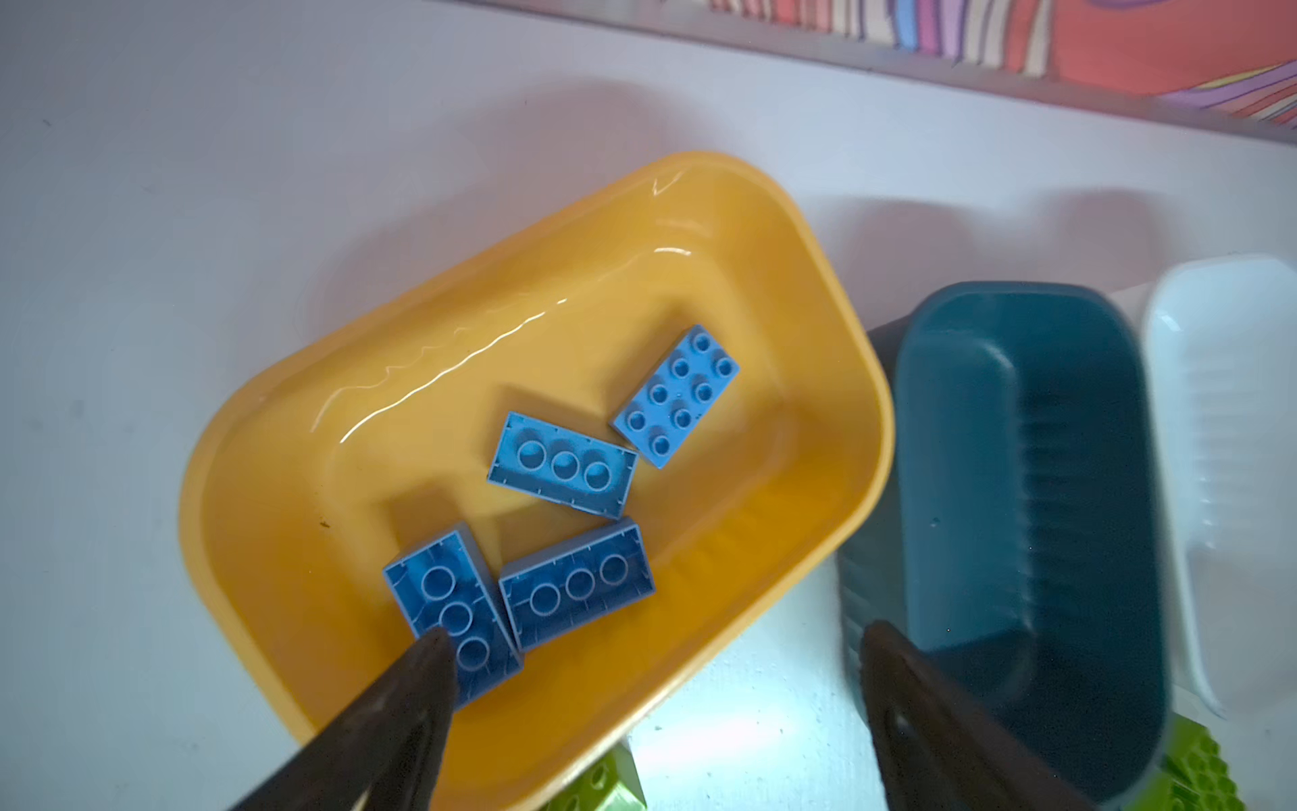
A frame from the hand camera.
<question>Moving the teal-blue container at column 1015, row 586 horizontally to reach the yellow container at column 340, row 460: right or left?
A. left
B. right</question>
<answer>A</answer>
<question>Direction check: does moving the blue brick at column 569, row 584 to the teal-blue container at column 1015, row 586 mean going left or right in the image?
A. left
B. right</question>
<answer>B</answer>
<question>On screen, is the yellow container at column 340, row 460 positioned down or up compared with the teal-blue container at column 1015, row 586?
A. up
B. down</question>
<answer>A</answer>
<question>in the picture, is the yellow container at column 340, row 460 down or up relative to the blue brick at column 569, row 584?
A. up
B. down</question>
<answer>A</answer>
